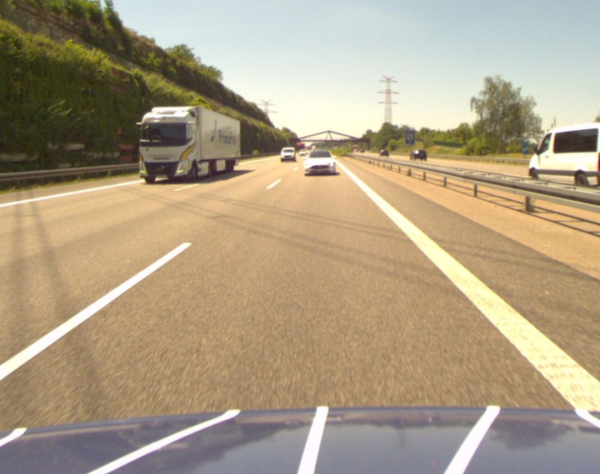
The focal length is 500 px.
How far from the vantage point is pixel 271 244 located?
29.4 feet

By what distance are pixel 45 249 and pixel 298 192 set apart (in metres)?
10.7

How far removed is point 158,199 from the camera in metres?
17.8

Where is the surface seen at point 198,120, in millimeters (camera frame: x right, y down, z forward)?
(-5402, -6302, 26673)

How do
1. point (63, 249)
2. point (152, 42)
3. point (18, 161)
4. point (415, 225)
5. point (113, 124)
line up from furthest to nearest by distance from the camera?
1. point (152, 42)
2. point (113, 124)
3. point (18, 161)
4. point (415, 225)
5. point (63, 249)

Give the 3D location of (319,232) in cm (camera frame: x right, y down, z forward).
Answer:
(43, -14, 1012)

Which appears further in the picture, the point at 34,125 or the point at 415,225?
the point at 34,125

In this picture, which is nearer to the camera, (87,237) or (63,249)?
(63,249)

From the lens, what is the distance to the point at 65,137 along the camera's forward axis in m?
32.2

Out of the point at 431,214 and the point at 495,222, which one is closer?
the point at 495,222

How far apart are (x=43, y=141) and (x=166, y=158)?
32.1 ft

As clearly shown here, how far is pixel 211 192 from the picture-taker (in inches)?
797

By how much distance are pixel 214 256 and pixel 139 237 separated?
2.75m

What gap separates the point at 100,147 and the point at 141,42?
33.7 metres

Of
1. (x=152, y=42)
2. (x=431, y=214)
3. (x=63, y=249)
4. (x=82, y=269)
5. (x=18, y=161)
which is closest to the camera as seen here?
(x=82, y=269)

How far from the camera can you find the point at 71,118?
1321 inches

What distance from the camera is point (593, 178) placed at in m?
15.1

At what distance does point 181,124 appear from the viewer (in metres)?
24.8

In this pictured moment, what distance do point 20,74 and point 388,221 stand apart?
26229mm

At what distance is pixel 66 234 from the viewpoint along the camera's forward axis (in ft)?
35.3

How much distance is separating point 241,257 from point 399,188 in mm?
12191

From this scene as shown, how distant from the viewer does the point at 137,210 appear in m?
14.6

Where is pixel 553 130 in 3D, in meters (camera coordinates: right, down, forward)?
(39.18, -16.42, 74.42)
